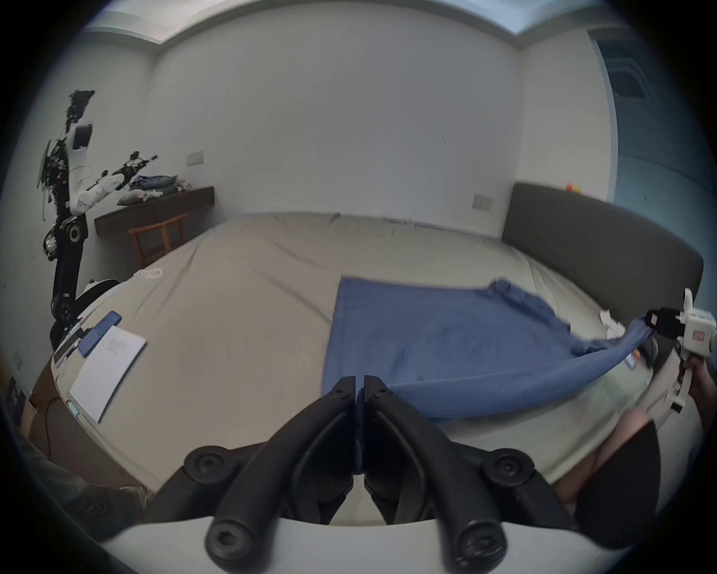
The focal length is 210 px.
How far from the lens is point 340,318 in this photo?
16.76 inches

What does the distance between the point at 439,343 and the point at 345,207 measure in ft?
3.976

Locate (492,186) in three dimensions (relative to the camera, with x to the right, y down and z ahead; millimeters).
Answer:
(999, -764, 1272)

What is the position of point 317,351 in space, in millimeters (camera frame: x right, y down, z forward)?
(-69, 107, 344)

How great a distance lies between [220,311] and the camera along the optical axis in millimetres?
401

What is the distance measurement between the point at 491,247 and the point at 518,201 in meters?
0.524

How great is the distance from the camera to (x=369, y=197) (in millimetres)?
1342

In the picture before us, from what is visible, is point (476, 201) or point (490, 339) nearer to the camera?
point (490, 339)

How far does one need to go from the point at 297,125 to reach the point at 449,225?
4.145 feet

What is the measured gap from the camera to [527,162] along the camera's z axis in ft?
3.511

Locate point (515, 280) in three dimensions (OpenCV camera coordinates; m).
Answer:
(0.629, -0.032, 0.706)

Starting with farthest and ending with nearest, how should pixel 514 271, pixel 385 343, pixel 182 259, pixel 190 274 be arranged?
pixel 514 271 → pixel 182 259 → pixel 190 274 → pixel 385 343

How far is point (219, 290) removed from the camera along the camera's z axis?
47.0 centimetres

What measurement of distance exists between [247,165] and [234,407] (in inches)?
59.77

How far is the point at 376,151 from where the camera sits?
118.9 cm

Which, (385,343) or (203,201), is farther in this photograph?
(203,201)

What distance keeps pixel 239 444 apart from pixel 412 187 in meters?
1.507

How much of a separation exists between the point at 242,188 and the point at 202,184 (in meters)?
0.374

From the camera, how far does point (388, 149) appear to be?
1180mm

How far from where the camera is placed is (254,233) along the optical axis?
0.919 metres

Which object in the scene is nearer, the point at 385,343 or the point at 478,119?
the point at 385,343

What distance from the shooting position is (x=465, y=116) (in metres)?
1.031

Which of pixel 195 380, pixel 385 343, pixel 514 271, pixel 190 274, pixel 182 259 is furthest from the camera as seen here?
pixel 514 271
